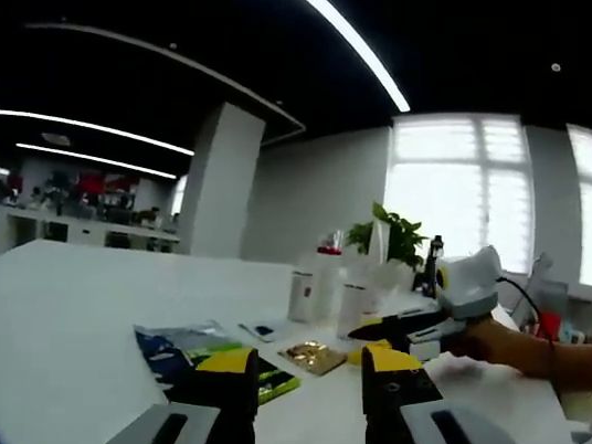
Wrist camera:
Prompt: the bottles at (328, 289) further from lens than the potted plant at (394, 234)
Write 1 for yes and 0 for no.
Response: 0

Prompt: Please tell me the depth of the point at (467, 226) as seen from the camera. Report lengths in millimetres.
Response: 1793 millimetres

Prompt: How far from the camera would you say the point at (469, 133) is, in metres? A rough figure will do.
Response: 1.88 metres

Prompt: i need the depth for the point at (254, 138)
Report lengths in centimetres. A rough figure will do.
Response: 302 centimetres

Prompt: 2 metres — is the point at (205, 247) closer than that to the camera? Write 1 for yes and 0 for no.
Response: 0

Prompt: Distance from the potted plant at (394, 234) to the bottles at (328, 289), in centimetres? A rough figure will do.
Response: 65 centimetres

